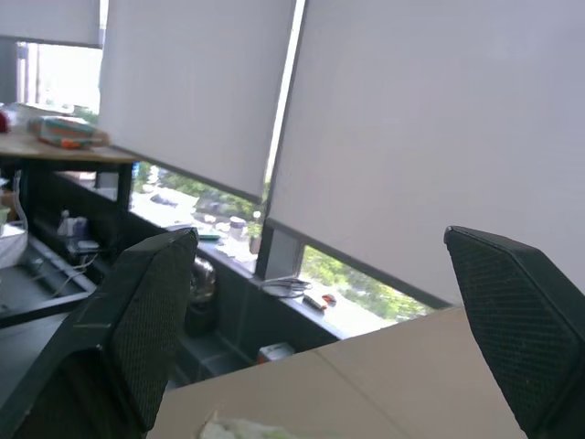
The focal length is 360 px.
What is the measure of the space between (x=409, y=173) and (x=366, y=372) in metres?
0.552

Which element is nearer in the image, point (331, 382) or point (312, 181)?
point (331, 382)

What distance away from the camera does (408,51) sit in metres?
0.817

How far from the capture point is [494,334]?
79 mm

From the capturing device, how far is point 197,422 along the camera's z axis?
0.287 m

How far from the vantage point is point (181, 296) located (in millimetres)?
88

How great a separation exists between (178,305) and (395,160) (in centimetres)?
83.1

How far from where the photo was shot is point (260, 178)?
1.135 metres

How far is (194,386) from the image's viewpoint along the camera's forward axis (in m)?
0.324

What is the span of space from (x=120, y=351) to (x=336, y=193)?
0.912 meters

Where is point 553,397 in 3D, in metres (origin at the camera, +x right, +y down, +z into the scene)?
(0.045, 0.031, 0.062)

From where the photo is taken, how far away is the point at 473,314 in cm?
8.9

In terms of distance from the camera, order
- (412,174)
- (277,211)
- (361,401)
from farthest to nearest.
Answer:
(277,211), (412,174), (361,401)

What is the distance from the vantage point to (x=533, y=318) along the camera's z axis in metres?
0.067

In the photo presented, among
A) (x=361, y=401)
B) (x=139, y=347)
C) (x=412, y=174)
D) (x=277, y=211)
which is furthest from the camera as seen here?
(x=277, y=211)

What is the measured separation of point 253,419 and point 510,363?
27.3 centimetres

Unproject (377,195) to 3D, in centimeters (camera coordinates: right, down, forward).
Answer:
(20.7, -6.4, 88.9)

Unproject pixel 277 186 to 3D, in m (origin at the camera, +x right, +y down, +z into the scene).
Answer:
(-0.046, -0.104, 1.070)

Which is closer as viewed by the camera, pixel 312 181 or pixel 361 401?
pixel 361 401

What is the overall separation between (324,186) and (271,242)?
28.0 cm

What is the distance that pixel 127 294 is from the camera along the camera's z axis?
65 mm

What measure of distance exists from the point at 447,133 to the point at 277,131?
1.608ft

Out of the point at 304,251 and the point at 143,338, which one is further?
the point at 304,251
